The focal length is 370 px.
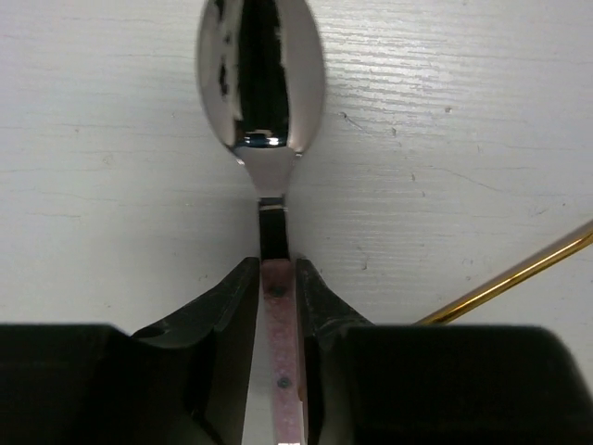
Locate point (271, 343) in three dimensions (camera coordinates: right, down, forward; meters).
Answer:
(-0.008, 0.050, 0.153)

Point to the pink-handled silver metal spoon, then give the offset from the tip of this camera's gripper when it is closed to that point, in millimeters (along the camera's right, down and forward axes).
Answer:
[262, 83], offset (-3, -60, -38)

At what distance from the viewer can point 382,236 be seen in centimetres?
14.7

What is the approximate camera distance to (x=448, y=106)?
0.428ft

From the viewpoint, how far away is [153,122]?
0.14 meters

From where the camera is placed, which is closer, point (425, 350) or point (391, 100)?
point (425, 350)

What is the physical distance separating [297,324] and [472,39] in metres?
0.12

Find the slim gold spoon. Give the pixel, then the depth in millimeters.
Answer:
(515, 280), 150 millimeters

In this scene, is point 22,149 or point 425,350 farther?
point 22,149

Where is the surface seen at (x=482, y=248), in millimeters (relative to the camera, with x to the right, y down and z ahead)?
(78, 9, 147)

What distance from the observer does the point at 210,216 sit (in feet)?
0.48

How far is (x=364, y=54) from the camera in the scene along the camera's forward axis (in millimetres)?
127

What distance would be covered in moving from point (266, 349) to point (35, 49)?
0.485ft

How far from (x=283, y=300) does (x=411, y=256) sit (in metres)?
0.06

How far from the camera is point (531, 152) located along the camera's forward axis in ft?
0.44

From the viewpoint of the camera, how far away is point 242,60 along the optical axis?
0.11 metres

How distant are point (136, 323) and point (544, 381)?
0.08 meters

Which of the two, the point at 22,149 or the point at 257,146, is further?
the point at 22,149

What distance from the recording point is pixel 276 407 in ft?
0.55
